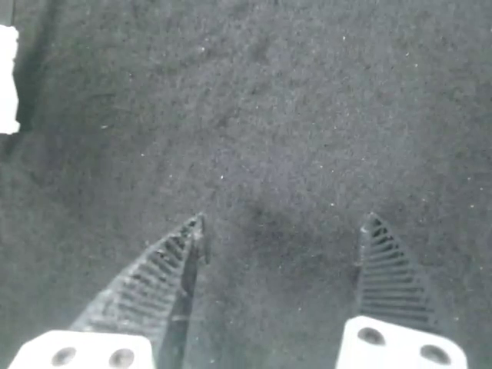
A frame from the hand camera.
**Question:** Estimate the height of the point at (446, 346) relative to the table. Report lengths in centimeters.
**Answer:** The point at (446, 346) is 7.2 cm above the table.

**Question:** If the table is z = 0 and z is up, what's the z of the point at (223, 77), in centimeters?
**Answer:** The point at (223, 77) is 0.0 cm above the table.

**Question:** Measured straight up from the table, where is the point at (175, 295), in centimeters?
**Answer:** Relative to the table, the height of the point at (175, 295) is 5.4 cm.

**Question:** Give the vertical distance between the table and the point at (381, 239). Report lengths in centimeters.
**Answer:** The point at (381, 239) is 3.3 cm above the table.

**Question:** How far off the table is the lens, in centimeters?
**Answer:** The camera is 14.4 cm above the table.

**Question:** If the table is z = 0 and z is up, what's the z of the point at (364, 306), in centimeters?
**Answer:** Relative to the table, the height of the point at (364, 306) is 5.6 cm.

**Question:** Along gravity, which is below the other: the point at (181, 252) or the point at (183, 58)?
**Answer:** The one that's lower is the point at (183, 58).

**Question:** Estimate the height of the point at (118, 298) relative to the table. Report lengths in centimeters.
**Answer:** Relative to the table, the height of the point at (118, 298) is 5.8 cm.

